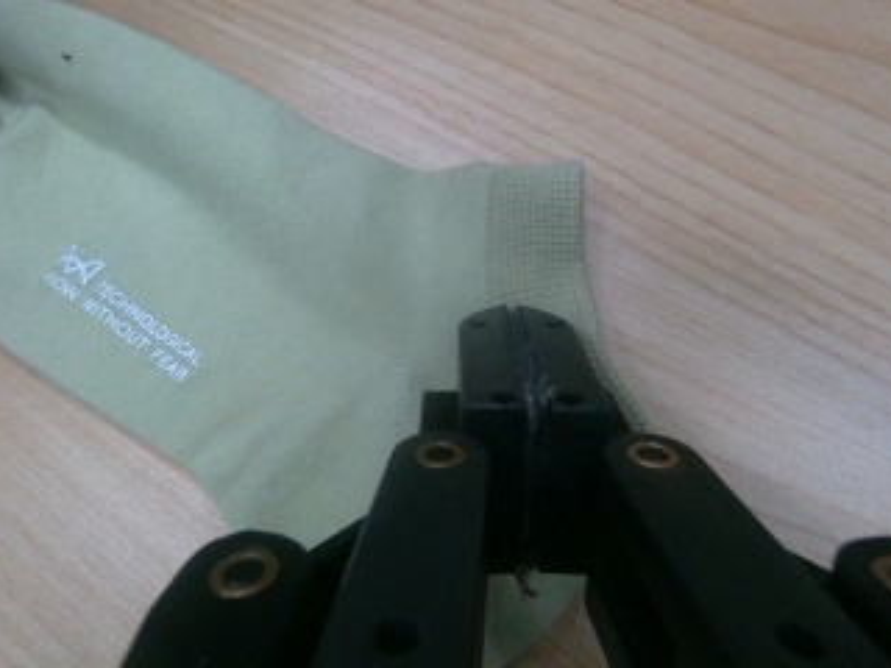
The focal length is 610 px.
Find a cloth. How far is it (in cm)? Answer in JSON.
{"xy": [224, 271], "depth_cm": 12.8}
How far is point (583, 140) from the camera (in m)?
0.133
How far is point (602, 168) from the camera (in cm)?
13.0
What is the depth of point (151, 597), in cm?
10.8
